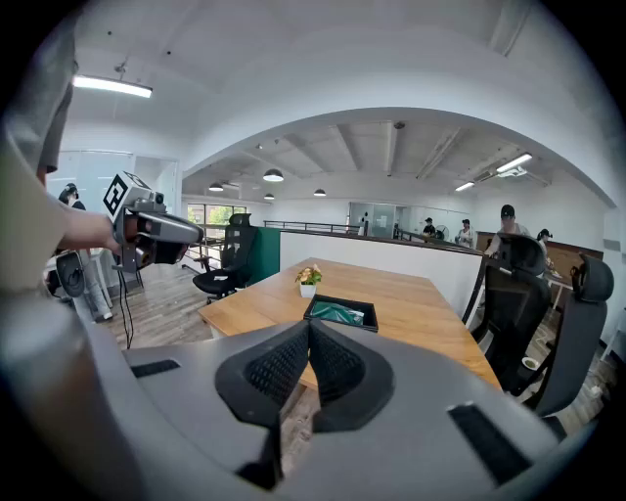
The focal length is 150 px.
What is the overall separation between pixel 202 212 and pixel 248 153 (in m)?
3.026

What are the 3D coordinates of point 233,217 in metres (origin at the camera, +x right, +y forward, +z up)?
(-1.002, 1.681, 0.371)

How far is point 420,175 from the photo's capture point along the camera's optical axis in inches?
182.12

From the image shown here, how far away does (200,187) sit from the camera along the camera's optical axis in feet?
14.425

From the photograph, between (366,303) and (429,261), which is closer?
(366,303)

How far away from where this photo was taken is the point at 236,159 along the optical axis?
414.8cm

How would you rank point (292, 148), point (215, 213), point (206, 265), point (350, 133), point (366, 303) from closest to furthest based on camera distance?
point (366, 303)
point (206, 265)
point (350, 133)
point (292, 148)
point (215, 213)

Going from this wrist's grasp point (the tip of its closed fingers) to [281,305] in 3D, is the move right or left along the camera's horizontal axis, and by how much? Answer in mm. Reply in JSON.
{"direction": "left", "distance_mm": 127}

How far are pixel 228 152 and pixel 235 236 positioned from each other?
1.411 metres

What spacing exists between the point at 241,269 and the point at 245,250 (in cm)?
21.7

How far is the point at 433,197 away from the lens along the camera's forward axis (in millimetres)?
4658

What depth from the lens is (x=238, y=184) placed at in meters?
5.290

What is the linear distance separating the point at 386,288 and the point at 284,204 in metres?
6.498

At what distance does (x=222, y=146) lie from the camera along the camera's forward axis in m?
1.757

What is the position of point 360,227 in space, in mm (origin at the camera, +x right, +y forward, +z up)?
(1935, 6040, 849)

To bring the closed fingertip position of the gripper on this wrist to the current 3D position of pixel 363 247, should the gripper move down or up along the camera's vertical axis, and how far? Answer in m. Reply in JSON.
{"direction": "up", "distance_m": 0.058}

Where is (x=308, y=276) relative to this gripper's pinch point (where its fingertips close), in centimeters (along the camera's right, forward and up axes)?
(-1.8, 51.9, -7.0)

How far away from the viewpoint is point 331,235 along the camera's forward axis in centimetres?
127.4

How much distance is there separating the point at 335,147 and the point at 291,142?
135.2cm

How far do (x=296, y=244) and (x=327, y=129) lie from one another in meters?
3.509

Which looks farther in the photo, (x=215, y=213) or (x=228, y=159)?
(x=215, y=213)

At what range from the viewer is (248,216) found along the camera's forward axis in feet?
5.316

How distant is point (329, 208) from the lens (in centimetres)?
614.5

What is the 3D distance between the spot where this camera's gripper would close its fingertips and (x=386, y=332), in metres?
0.484

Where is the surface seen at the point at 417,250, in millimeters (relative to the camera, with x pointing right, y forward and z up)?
(775, 987, -18)

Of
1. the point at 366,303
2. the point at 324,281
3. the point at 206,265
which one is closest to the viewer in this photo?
the point at 366,303
